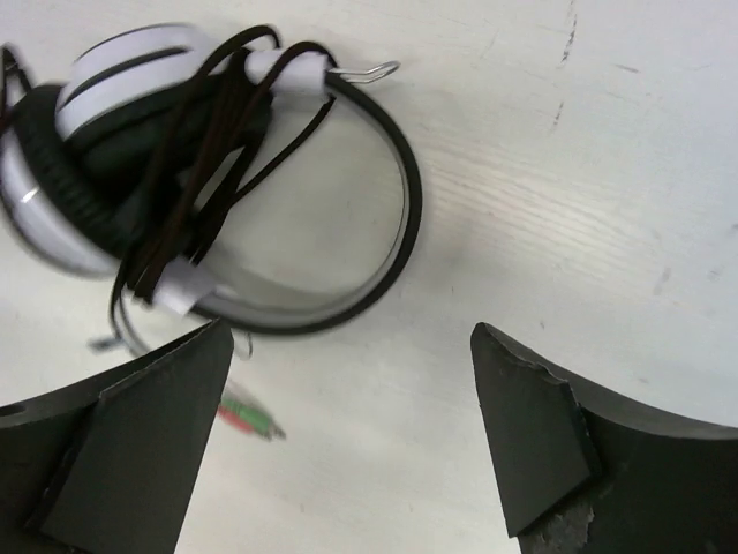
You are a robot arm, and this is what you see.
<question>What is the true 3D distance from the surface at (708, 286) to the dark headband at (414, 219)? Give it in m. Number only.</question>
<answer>0.158</answer>
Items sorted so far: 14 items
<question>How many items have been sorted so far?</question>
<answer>14 items.</answer>
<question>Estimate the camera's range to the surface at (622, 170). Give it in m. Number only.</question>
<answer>0.236</answer>
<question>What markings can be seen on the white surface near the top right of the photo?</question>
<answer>Dark scuffs and faint streaks.</answer>
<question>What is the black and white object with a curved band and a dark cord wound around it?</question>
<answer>It is a pair of headphones.</answer>
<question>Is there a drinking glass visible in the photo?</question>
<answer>No, there is no drinking glass visible in the photo.</answer>
